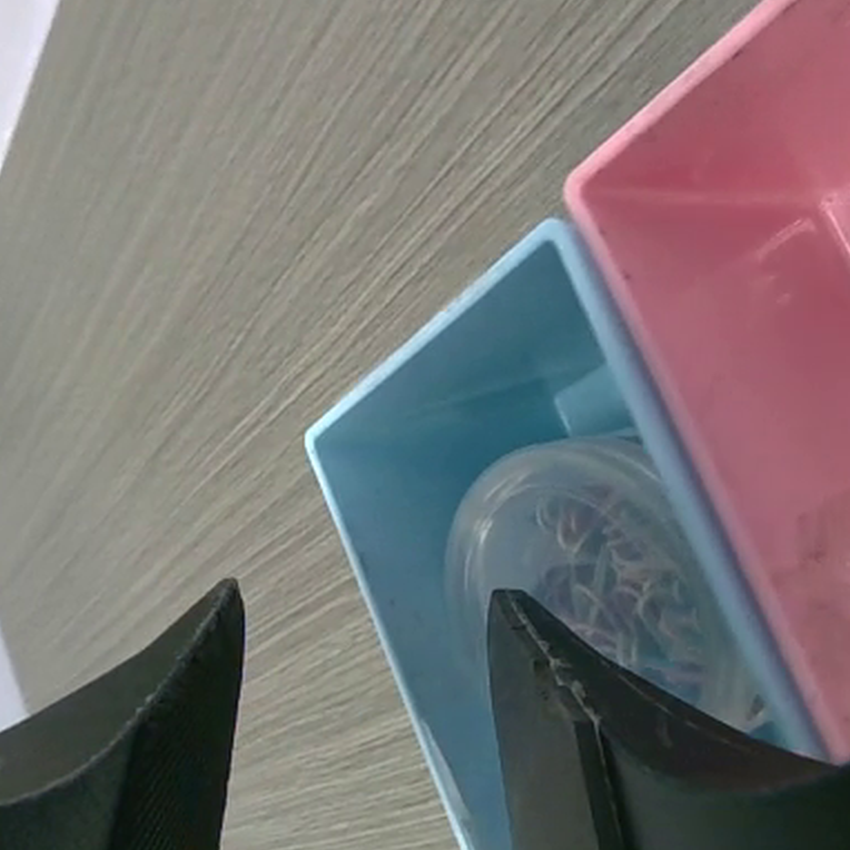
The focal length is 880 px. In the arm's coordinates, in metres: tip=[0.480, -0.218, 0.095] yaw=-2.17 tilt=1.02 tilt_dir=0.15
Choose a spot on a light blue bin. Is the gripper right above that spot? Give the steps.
Light blue bin: at (530, 361)
Spot straight below the gripper: (469, 574)
Gap right in the image: about -0.003 m
Gap up in the image: about 0.039 m
Image right, in the arm's axes = (cos(yaw), sin(yaw)) = (cos(-2.17), sin(-2.17)) = (-0.564, -0.826)
Image up, in the arm's axes = (-sin(yaw), cos(yaw)) = (0.826, -0.564)
Move = gap right * image right + gap up * image up = -0.003 * (-0.564, -0.826) + 0.039 * (0.826, -0.564) = (0.034, -0.020) m
Goal = tip + move = (0.480, -0.218) + (0.034, -0.020) = (0.514, -0.238) m
Length of the move = sqrt(0.034^2 + (-0.020)^2) = 0.039 m
Lined up (within 0.02 m)? 0.039 >= 0.02, so no
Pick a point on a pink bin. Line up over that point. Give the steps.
Pink bin: at (846, 228)
Spot straight below the gripper: (469, 574)
Gap right in the image: about 0.044 m
Gap up in the image: about 0.064 m
Image right, in the arm's axes = (cos(yaw), sin(yaw)) = (cos(-2.17), sin(-2.17)) = (-0.564, -0.826)
Image up, in the arm's axes = (-sin(yaw), cos(yaw)) = (0.826, -0.564)
Move = gap right * image right + gap up * image up = 0.044 * (-0.564, -0.826) + 0.064 * (0.826, -0.564) = (0.028, -0.072) m
Goal = tip + move = (0.480, -0.218) + (0.028, -0.072) = (0.508, -0.290) m
Length of the move = sqrt(0.028^2 + (-0.072)^2) = 0.077 m
Lined up already (within 0.02 m)? 0.077 >= 0.02, so no
